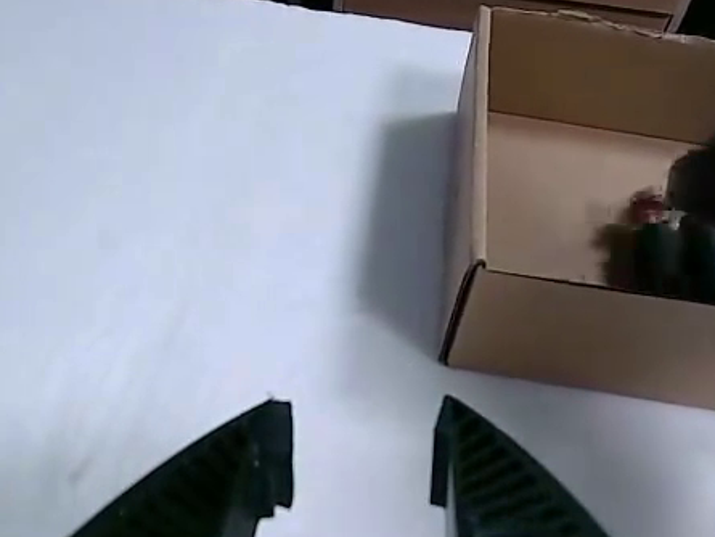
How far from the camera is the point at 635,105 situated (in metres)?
0.338

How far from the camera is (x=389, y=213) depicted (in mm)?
296

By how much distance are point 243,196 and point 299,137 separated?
47 millimetres

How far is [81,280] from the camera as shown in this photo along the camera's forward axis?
25.5 centimetres

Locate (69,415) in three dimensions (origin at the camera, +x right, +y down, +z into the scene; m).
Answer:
(-0.089, 0.045, 0.219)

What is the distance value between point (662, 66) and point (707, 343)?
15.3 centimetres

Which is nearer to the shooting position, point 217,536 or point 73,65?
point 217,536

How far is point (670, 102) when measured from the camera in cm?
33.5

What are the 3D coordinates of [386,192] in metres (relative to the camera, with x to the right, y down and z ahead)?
(0.012, -0.032, 0.305)

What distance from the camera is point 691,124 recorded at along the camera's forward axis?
0.342 m

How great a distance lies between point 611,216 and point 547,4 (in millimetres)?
915

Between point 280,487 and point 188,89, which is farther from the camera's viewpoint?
point 188,89

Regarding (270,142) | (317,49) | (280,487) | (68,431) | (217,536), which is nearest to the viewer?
(217,536)

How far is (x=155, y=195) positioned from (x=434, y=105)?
142mm

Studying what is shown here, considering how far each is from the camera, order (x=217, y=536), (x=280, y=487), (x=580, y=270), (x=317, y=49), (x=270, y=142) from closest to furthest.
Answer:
(x=217, y=536), (x=280, y=487), (x=580, y=270), (x=270, y=142), (x=317, y=49)

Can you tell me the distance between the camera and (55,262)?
260 mm

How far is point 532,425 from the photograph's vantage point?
234mm

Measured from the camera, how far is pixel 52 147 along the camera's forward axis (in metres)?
0.303

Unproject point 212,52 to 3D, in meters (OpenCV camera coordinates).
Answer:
(-0.072, -0.107, 0.364)

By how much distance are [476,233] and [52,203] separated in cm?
16.8

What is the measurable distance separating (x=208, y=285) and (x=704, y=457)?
17.5 cm

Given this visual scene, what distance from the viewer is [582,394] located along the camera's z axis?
245 millimetres

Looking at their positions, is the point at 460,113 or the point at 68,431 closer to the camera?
the point at 68,431
